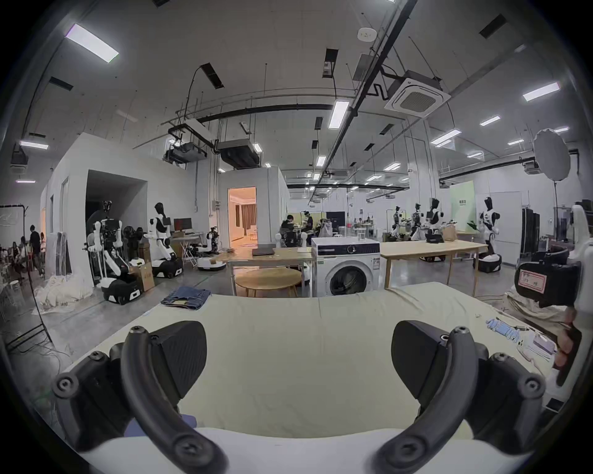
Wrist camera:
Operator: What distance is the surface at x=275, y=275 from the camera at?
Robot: 1.98 m
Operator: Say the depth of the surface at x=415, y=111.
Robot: 2.40 m
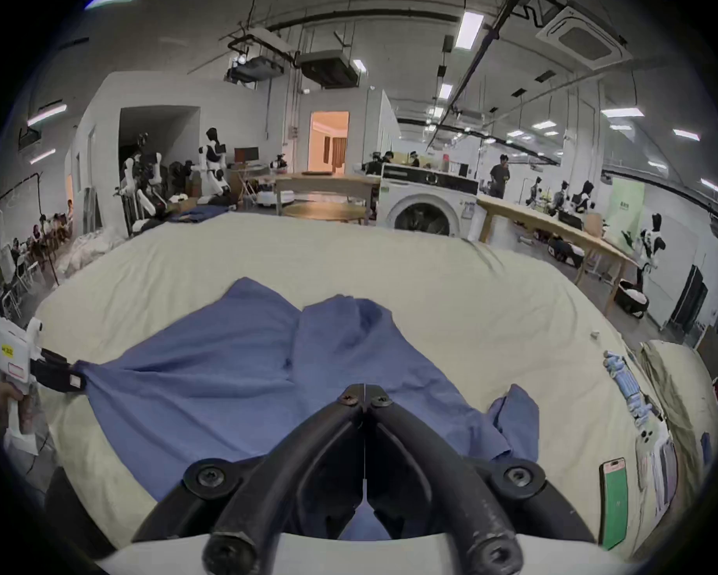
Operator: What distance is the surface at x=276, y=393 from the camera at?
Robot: 0.23 m
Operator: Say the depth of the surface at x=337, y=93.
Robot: 4.55 m
